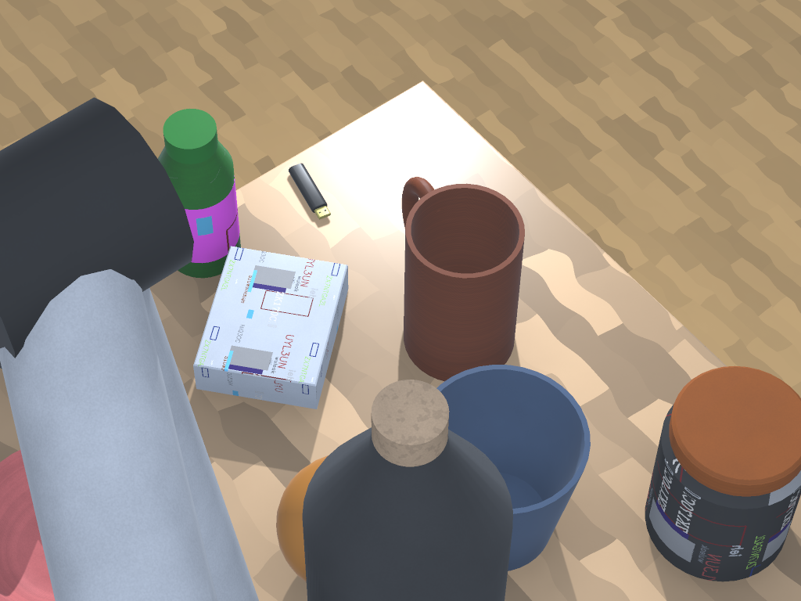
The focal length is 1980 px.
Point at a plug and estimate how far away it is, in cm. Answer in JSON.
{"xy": [309, 190], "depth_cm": 121.7}
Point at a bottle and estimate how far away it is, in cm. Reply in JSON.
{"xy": [202, 188], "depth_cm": 112.1}
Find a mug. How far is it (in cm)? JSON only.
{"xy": [454, 303], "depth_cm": 107.9}
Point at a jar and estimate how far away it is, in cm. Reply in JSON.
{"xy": [727, 474], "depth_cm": 98.7}
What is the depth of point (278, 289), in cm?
114.9
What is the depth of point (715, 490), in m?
1.00
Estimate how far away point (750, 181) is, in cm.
243.8
